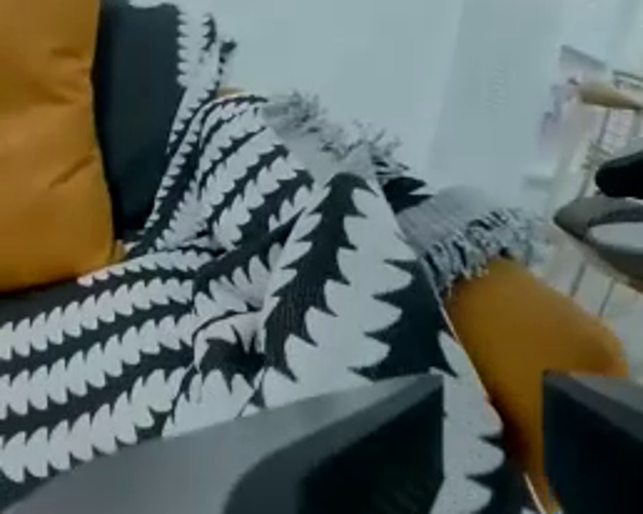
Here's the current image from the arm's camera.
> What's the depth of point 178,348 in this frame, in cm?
29.6 centimetres.
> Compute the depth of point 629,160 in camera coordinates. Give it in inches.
4.8 inches.
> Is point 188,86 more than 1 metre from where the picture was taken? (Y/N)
N.
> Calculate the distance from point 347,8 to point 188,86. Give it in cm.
32.6 centimetres.
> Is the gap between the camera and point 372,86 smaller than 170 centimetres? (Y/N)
Y.
